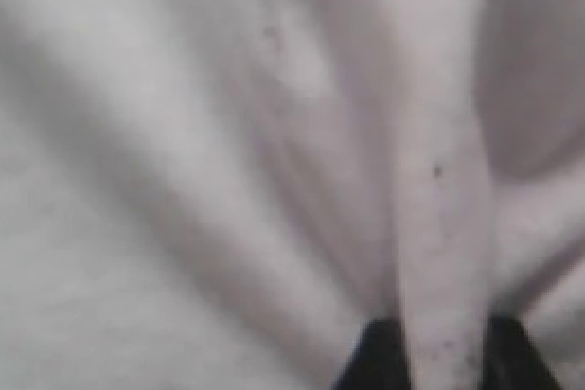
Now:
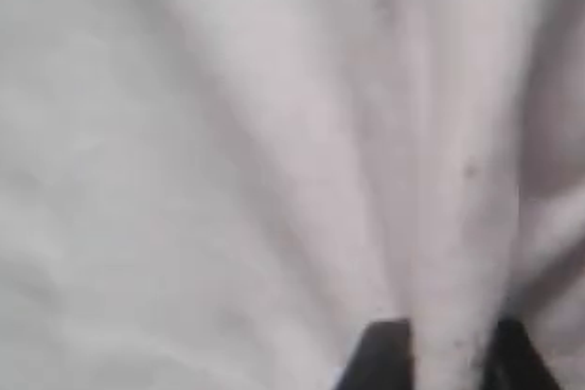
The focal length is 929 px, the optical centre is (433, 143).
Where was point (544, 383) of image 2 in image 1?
on the gripper
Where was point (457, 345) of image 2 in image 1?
moved
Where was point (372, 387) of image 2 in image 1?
on the gripper
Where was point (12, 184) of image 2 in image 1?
out of view
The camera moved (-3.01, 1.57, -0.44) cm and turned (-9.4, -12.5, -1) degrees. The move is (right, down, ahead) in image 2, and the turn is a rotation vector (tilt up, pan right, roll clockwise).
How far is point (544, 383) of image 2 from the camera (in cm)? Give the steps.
In image 1: it moves with the camera, so can't triangulate
Depth ≈ 9.8 cm
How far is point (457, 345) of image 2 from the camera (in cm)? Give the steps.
In image 1: it moved, so can't triangulate
Depth ≈ 10.5 cm
